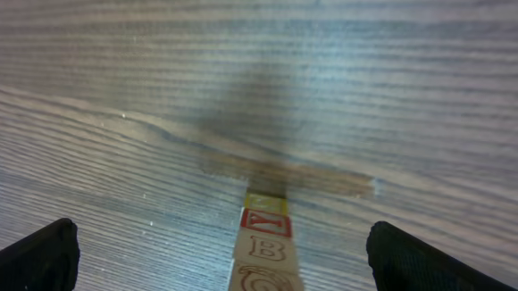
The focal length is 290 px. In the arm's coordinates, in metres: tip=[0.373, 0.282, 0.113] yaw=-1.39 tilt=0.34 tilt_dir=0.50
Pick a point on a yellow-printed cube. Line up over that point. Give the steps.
Yellow-printed cube: pixel (259, 202)
Going straight down, the gripper lands at: (248, 159)
Error right in the image ≈ 0.008 m
Error up in the image ≈ -0.027 m
Image right, in the arm's axes = (cos(yaw), sin(yaw)) = (cos(-1.39), sin(-1.39)) = (0.180, -0.984)
Image up, in the arm's axes = (-sin(yaw), cos(yaw)) = (0.984, 0.180)
Move = error right × image right + error up × image up = 0.008 × (0.180, -0.984) + (-0.027) × (0.984, 0.180) = (-0.025, -0.013) m
Goal = tip + move = (0.373, 0.282) + (-0.025, -0.013) = (0.348, 0.269) m
Length of the move = √((-0.025)² + (-0.013)²) = 0.028 m
Already lined up (within 0.02 m)? 0.028 ≥ 0.02, so no
